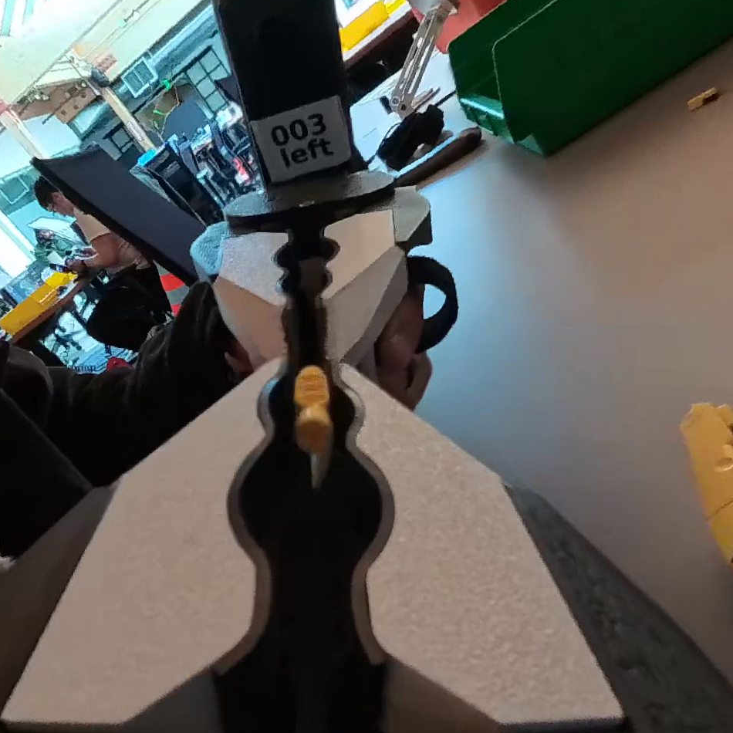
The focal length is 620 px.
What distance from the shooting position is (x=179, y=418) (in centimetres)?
40.0

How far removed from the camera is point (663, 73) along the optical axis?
0.546 meters

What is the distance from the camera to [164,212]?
134.1cm

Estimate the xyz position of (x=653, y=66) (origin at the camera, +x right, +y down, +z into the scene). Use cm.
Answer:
(22.1, -23.1, 54.3)

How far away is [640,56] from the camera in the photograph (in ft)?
1.762

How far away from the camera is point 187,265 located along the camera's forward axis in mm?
1162

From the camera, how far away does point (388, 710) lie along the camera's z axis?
68mm

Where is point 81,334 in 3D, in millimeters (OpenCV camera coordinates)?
(-2061, -200, 4315)

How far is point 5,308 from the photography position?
3.836m

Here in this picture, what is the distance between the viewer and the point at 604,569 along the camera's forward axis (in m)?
0.082

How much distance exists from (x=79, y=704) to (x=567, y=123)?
0.578 m

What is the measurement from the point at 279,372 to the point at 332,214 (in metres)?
0.135

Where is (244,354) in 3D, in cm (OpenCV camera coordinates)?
(-6.3, -0.4, 30.4)

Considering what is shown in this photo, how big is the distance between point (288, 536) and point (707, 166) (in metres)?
0.326

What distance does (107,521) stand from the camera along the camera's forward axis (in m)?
0.085
